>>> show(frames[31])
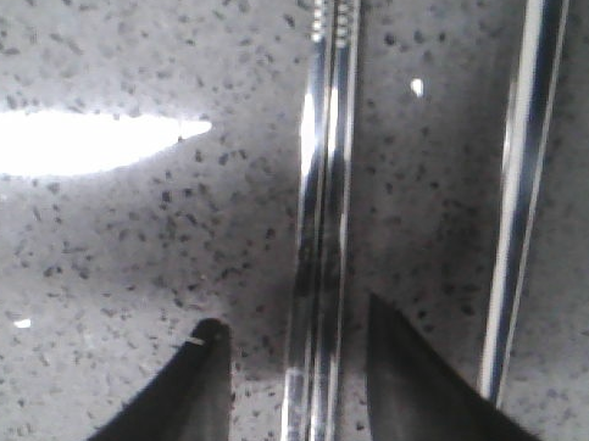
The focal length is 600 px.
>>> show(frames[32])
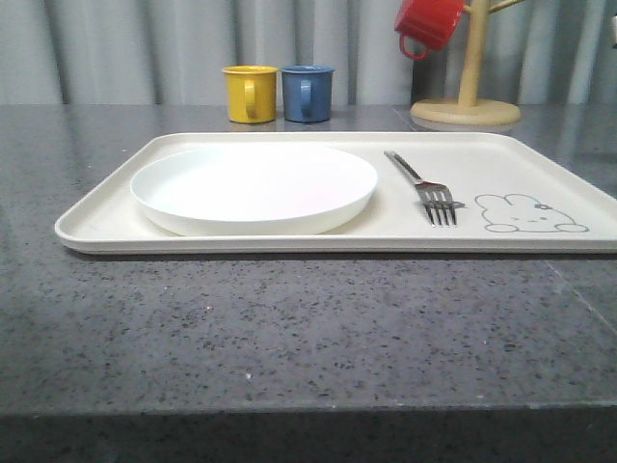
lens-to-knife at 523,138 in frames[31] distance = 12 cm
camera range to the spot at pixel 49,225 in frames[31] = 12 cm
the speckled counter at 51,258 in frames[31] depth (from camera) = 13 cm
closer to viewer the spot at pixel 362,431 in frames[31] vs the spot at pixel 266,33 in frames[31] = The spot at pixel 266,33 in frames[31]
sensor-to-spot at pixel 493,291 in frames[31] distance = 13 cm
